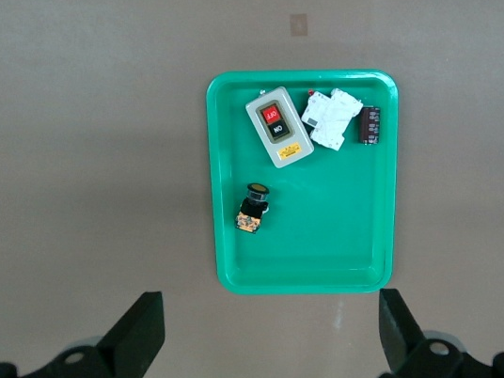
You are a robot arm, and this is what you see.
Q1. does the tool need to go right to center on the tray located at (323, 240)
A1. Yes

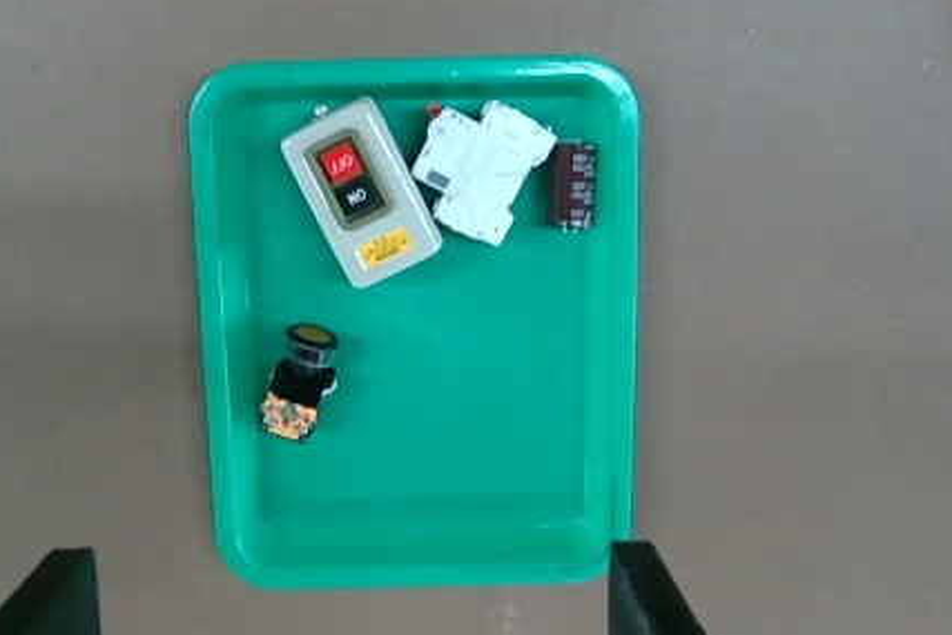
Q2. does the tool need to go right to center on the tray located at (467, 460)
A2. Yes

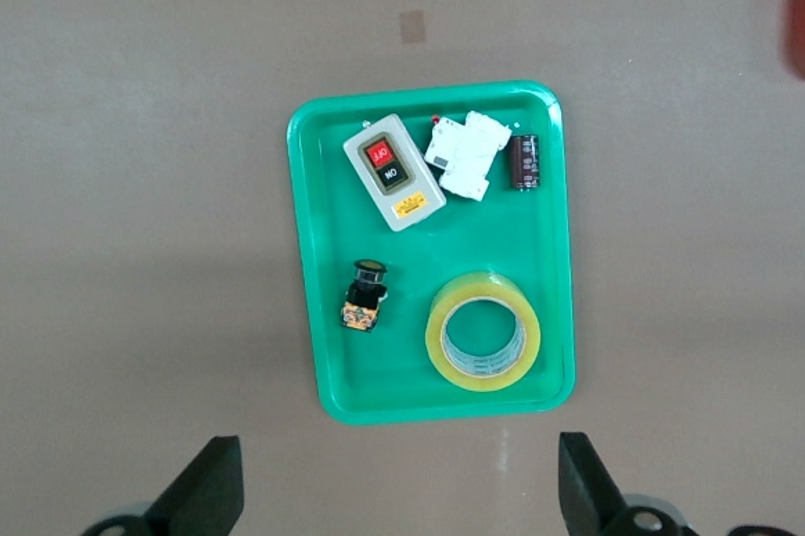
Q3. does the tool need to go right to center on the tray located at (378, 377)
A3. No

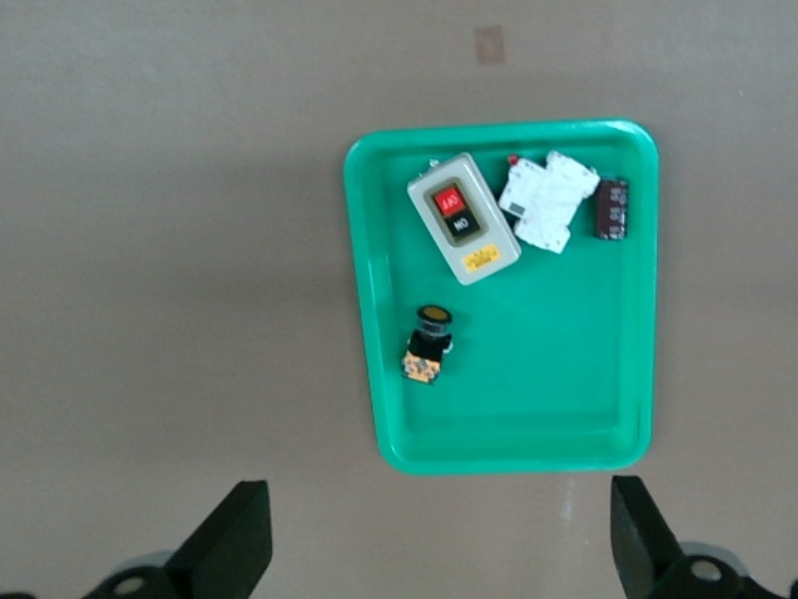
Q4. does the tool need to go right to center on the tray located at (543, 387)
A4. Yes

